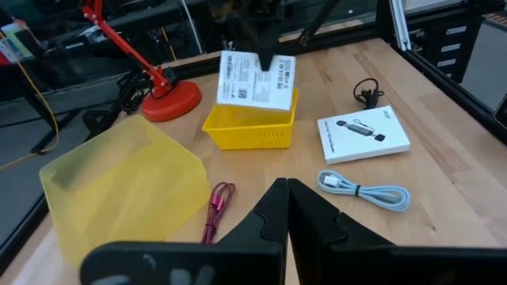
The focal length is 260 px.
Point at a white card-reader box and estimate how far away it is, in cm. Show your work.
Pixel: (252, 87)
Edge pixels: (219, 76), (293, 84)
Apparent span = √((293 - 219)² + (84 - 76)²) = 74 px
Actual span ≈ 11.8 cm
Distance = focal length × actual span / apparent span = 260 × 11.8 / 74 = 41.5 cm
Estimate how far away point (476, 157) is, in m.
0.336
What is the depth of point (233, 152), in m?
0.452
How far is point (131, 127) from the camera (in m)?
0.498
